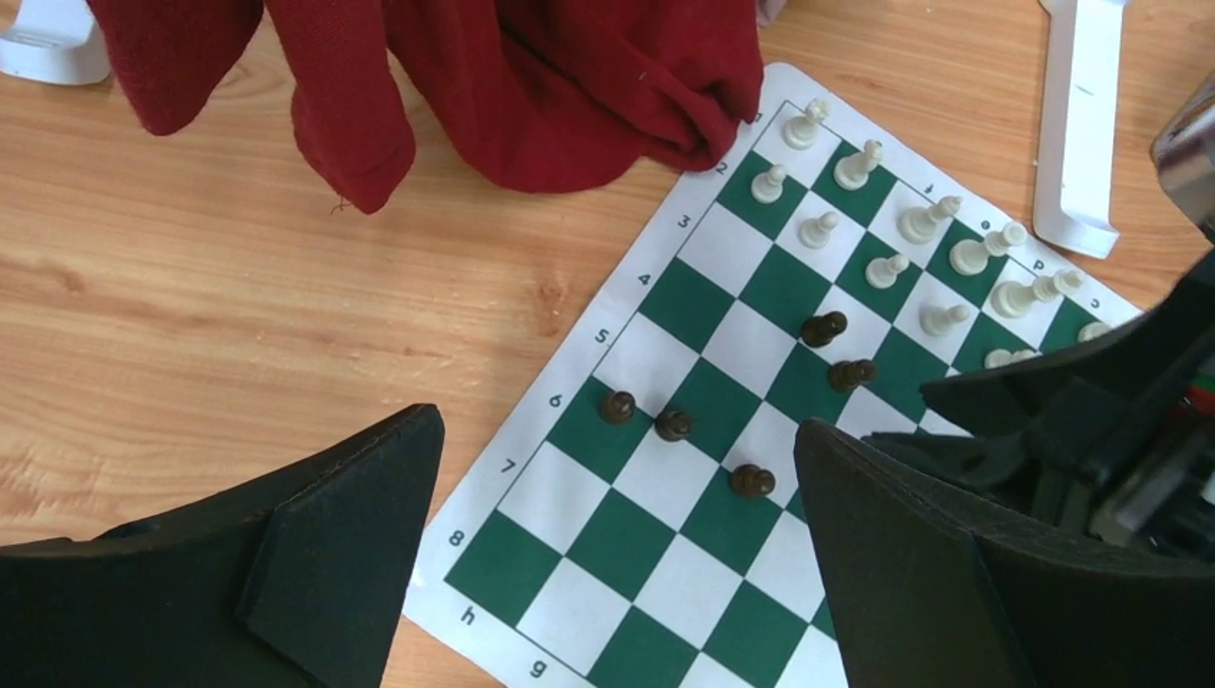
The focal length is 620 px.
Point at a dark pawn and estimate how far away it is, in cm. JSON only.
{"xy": [824, 326], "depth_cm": 29.2}
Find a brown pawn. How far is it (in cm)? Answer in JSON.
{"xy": [850, 373], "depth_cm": 29.1}
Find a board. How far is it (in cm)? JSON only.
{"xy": [609, 576], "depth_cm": 27.5}
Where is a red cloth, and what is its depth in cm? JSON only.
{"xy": [570, 86], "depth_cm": 30.2}
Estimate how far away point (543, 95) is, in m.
0.302
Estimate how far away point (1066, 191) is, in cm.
32.4
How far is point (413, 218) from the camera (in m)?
0.294
